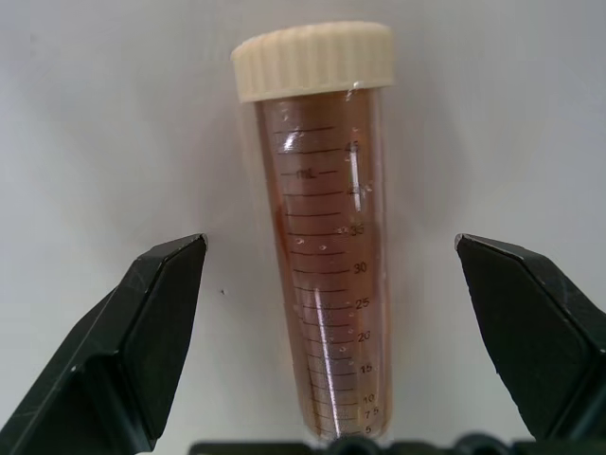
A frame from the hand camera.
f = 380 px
Query: What is the longest dimension of the cream cap @ (333, 56) (meters)? Answer in JSON.
Result: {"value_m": 0.034}
Query: Planning a pinch grasp on the cream cap @ (333, 56): how wide is it (meters)? Answer in JSON.
Result: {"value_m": 0.012}
Query: Estimate the distance between the camera and the cream cap @ (333, 56). (Unit: meters) Answer in JSON.
Result: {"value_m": 0.072}
